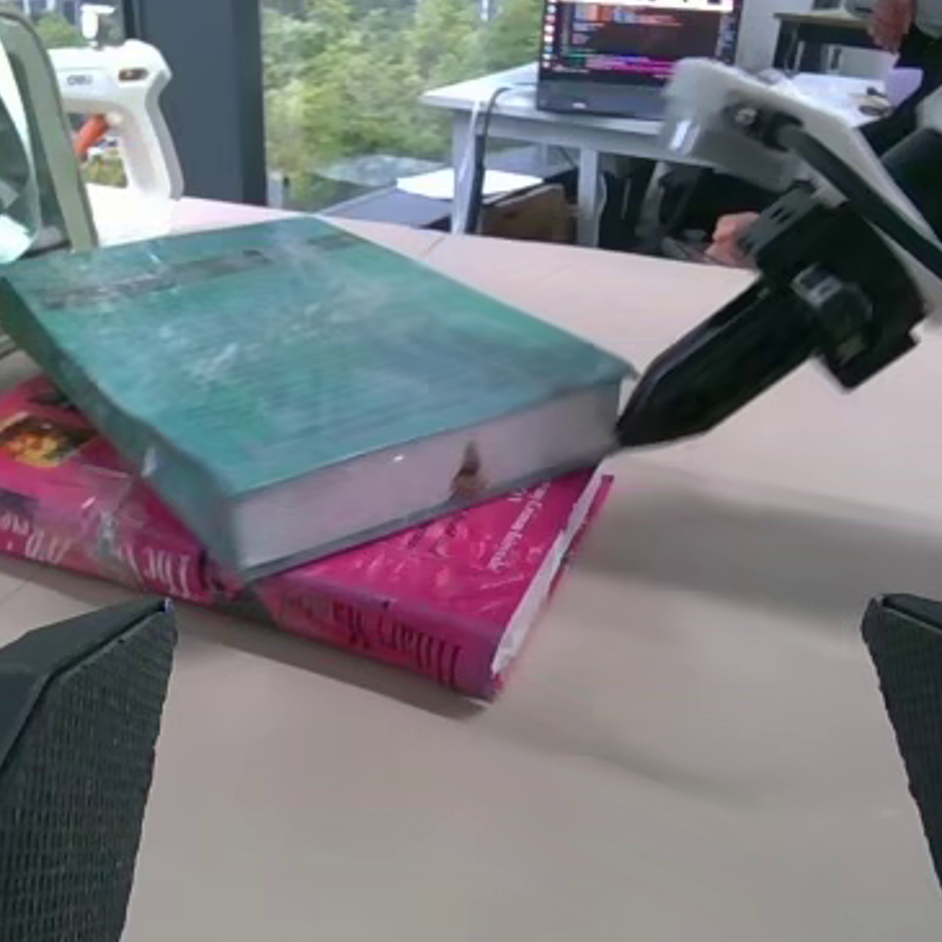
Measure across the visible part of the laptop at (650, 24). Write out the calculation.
Actual span ≈ 24.9 cm
Edge pixels: (546, 16), (736, 32)
Span in the image = sqrt((736 - 546)^2 + (32 - 16)^2) = 191 px
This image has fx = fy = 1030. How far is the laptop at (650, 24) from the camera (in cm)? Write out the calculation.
Distance = focal length * actual span / span in the image = 1030 * 24.9 / 191 = 134.3 cm
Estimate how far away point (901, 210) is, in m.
0.28
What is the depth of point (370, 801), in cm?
25.8
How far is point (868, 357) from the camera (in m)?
0.32
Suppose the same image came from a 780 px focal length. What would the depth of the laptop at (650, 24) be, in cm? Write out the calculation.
Distance = focal length * actual span / span in the image = 780 * 24.9 / 191 = 101.7 cm
